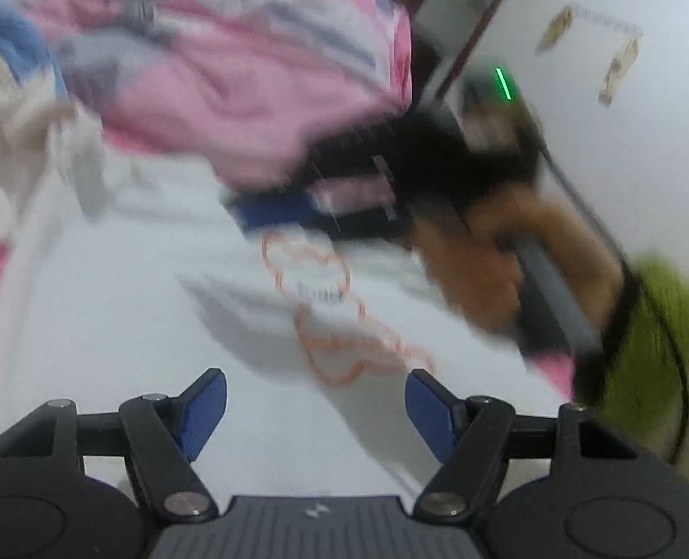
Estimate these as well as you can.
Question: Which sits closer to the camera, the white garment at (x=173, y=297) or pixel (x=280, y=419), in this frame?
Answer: pixel (x=280, y=419)

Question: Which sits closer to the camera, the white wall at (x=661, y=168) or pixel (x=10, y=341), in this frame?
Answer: pixel (x=10, y=341)

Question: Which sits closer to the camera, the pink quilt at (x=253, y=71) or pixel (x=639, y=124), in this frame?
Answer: pink quilt at (x=253, y=71)

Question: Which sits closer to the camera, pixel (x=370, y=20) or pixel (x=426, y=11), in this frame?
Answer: pixel (x=370, y=20)

